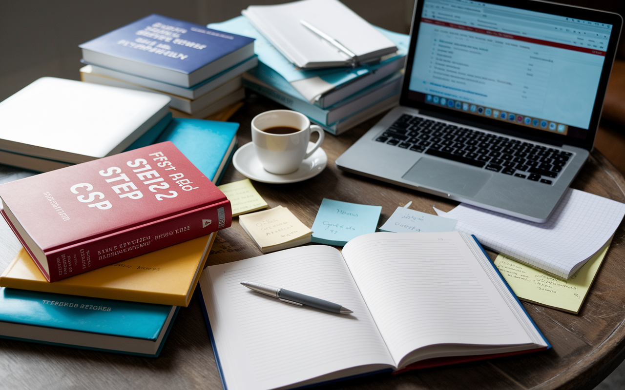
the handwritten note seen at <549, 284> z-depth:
747 mm
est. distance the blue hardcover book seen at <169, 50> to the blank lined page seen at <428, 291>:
590 mm
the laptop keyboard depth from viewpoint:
963 mm
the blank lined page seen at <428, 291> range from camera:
707 mm
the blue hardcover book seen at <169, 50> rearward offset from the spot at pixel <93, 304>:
354 mm
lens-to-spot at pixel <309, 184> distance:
915 mm
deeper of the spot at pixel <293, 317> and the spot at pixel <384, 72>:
the spot at pixel <384, 72>
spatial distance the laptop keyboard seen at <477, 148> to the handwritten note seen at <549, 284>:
279 mm
